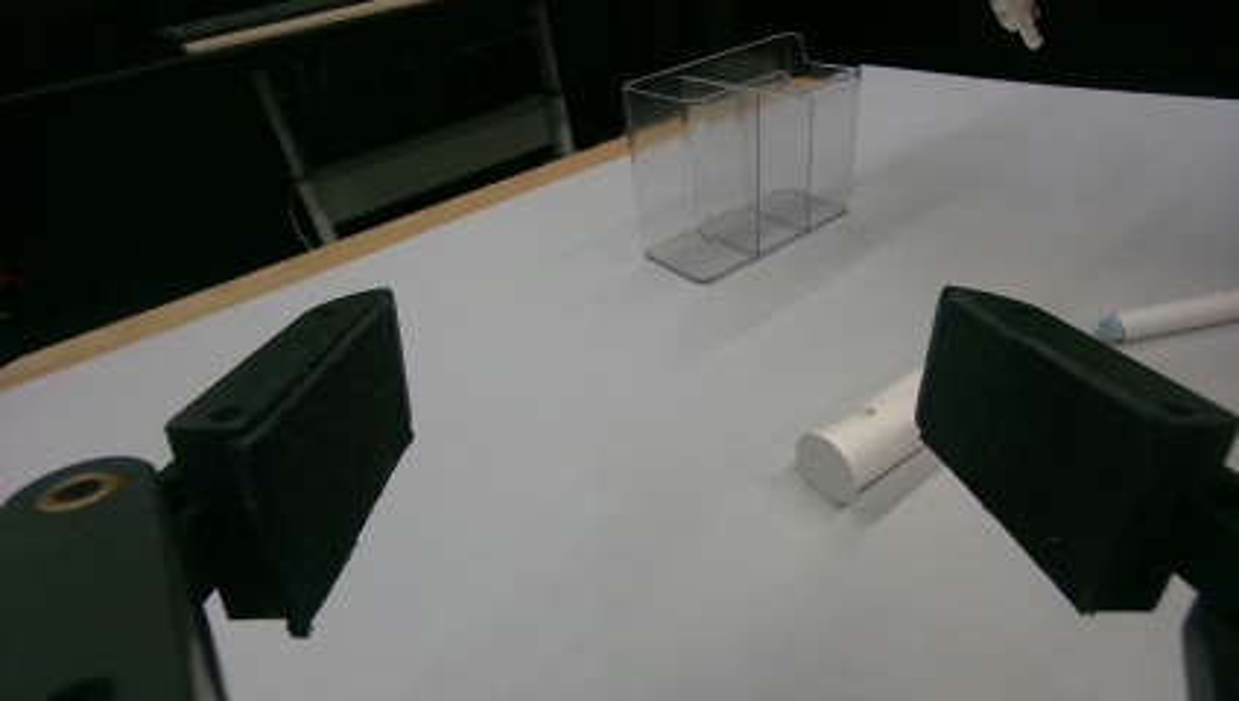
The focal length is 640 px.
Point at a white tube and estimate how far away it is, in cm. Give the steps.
Position in the image: (848, 454)
Endpoints: (854, 413), (888, 471)
Span in pixels = sqrt((888 - 854)**2 + (471 - 413)**2) = 67 px
Real span ~ 2.3 cm
Distance = focal length * real span / span in pixels = 640 * 2.3 / 67 = 22.0 cm
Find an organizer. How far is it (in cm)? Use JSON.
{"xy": [740, 118], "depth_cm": 31.7}
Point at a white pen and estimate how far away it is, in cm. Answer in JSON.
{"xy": [1205, 311], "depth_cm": 26.6}
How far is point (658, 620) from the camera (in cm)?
19.6
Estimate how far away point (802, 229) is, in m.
0.385
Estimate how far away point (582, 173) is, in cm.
53.6
